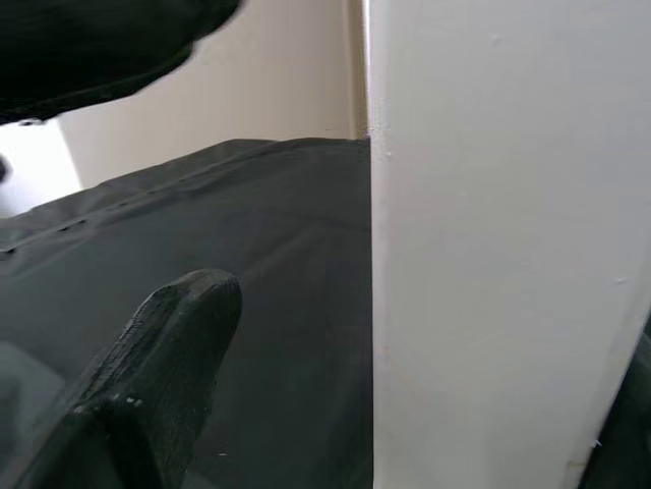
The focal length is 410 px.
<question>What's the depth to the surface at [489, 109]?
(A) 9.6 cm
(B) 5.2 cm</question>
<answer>(B)</answer>
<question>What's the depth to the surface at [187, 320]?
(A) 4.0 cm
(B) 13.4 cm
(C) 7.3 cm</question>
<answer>(C)</answer>
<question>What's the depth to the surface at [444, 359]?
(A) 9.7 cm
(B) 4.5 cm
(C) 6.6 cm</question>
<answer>(C)</answer>
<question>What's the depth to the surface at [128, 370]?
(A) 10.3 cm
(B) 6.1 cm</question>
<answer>(B)</answer>
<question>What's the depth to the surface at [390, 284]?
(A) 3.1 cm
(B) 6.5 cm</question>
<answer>(B)</answer>
